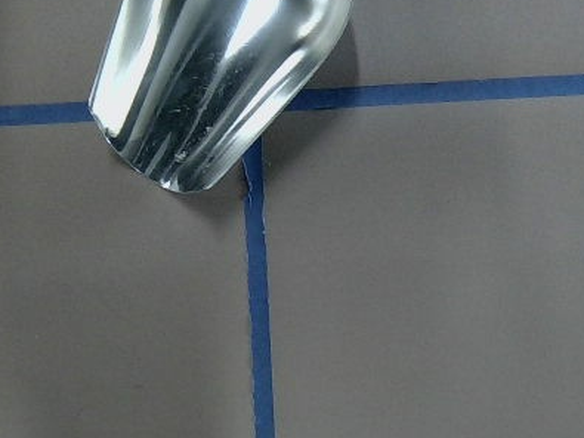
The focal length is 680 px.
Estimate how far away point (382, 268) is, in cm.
34.0
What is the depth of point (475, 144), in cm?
33.7
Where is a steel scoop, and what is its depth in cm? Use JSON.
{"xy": [231, 15], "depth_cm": 31.6}
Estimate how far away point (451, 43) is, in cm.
33.7
